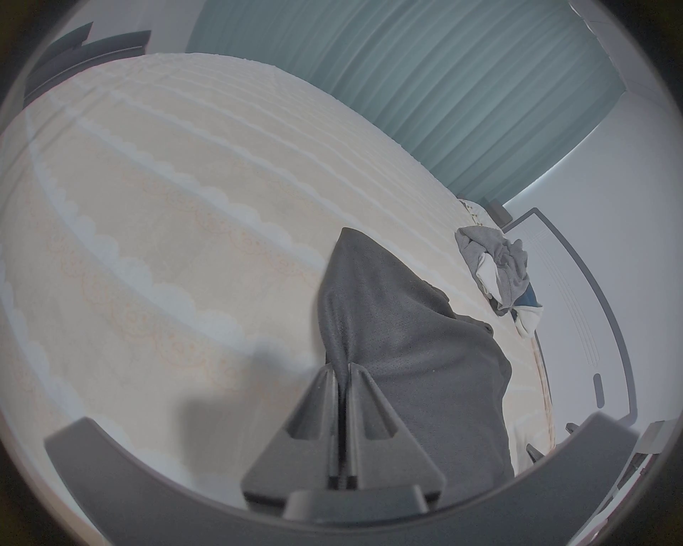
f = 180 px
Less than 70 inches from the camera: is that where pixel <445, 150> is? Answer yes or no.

yes

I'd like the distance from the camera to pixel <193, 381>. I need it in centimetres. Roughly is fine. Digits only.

6

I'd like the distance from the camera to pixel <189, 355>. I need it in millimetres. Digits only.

67

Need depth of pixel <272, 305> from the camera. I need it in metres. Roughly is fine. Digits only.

0.10

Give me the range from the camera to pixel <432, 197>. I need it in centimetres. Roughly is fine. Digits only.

55

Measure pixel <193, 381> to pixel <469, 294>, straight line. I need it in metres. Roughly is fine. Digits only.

0.39

